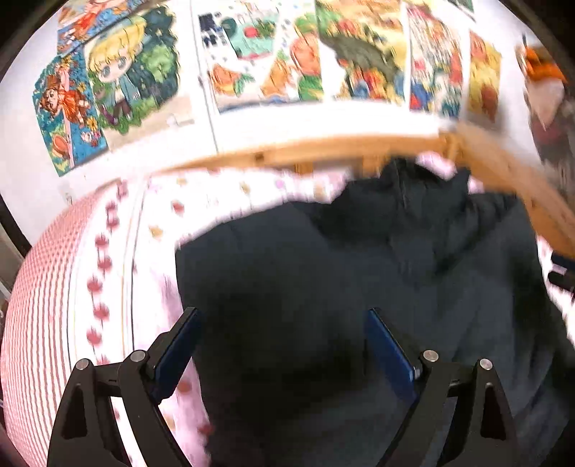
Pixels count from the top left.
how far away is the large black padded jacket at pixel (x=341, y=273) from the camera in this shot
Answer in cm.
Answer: 20.6 centimetres
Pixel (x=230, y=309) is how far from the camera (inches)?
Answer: 6.5 inches
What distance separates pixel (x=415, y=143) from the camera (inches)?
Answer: 19.7 inches
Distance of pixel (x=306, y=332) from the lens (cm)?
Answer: 16.5 centimetres
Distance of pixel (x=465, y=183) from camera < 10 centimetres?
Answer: No
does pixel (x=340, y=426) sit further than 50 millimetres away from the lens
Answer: Yes
